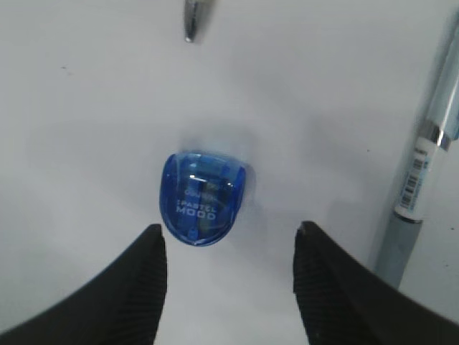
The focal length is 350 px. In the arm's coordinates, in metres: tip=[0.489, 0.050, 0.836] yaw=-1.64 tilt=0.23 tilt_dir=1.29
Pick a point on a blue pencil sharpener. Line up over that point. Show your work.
Blue pencil sharpener: pixel (202, 199)
Going straight down, the gripper lands at: (245, 186)
Offset right in the picture ~ -0.017 m
Offset up in the picture ~ -0.004 m
Picture right, in the arm's axes = (cos(yaw), sin(yaw)) = (cos(-1.64), sin(-1.64)) = (-0.069, -0.998)
Picture up, in the arm's axes = (-sin(yaw), cos(yaw)) = (0.998, -0.069)
Move = offset right * picture right + offset up * picture up = -0.017 * (-0.069, -0.998) + (-0.004) * (0.998, -0.069) = (-0.003, 0.017) m
Goal = tip + move = (0.489, 0.050) + (-0.003, 0.017) = (0.486, 0.067) m
Distance to move = sqrt((-0.003)**2 + 0.017**2) = 0.017 m
Lined up before the move (within 0.02 m)? 0.017 < 0.02, so yes
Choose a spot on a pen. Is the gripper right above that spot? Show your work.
Pen: pixel (428, 162)
Going straight down, the gripper lands at: (245, 186)
Offset right in the picture ~ 0.072 m
Offset up in the picture ~ 0.015 m
Picture right, in the arm's axes = (cos(yaw), sin(yaw)) = (cos(-1.64), sin(-1.64)) = (-0.069, -0.998)
Picture up, in the arm's axes = (-sin(yaw), cos(yaw)) = (0.998, -0.069)
Move = offset right * picture right + offset up * picture up = 0.072 * (-0.069, -0.998) + 0.015 * (0.998, -0.069) = (0.010, -0.073) m
Goal = tip + move = (0.489, 0.050) + (0.010, -0.073) = (0.499, -0.023) m
Distance to move = sqrt(0.010**2 + (-0.073)**2) = 0.074 m
Lined up (within 0.02 m)? 0.074 >= 0.02, so no
